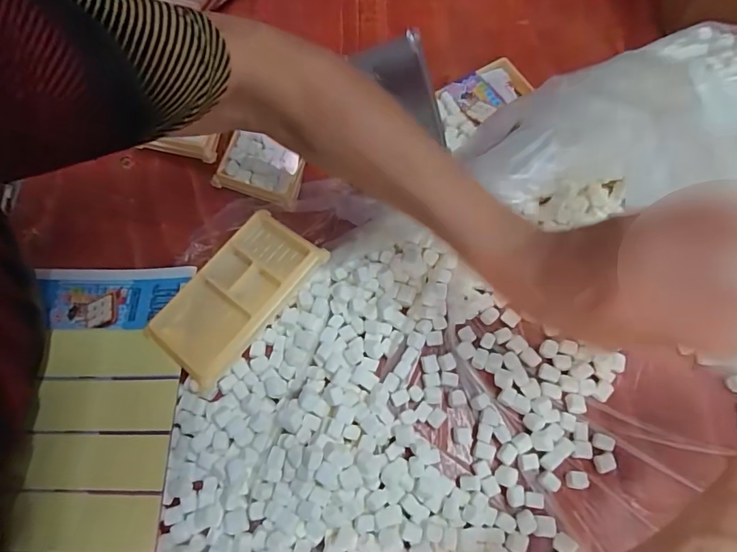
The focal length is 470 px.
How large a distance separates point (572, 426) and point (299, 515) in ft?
0.691

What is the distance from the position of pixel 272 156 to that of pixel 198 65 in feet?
0.576

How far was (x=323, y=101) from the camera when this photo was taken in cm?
27.4

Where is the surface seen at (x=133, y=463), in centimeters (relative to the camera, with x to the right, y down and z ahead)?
(-18.1, 14.4, 36.1)

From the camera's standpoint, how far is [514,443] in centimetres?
34.7

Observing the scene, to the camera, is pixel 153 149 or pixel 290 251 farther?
pixel 153 149

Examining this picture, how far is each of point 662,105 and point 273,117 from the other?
10.08 inches

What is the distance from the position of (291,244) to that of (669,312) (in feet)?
0.875

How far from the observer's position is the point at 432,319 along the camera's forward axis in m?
0.372

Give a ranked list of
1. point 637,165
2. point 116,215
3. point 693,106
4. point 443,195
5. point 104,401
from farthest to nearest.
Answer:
point 116,215
point 104,401
point 637,165
point 693,106
point 443,195

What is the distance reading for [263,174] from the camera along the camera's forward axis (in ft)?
1.369

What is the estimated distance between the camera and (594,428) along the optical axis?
360mm

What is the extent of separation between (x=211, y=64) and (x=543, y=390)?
1.041ft

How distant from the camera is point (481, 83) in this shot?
450 millimetres

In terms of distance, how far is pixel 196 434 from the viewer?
34.2cm

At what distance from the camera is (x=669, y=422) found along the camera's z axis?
36.2 centimetres

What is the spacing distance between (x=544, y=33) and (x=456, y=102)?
153 millimetres

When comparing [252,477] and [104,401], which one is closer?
[252,477]

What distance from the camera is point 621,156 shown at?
1.107 feet

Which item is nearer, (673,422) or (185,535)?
(185,535)

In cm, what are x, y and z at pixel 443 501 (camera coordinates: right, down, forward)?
(5.4, 16.2, 33.4)

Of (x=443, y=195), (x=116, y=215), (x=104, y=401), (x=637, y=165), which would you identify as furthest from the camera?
(x=116, y=215)

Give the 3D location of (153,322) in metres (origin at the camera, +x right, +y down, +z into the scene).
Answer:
(-0.166, 0.036, 0.363)
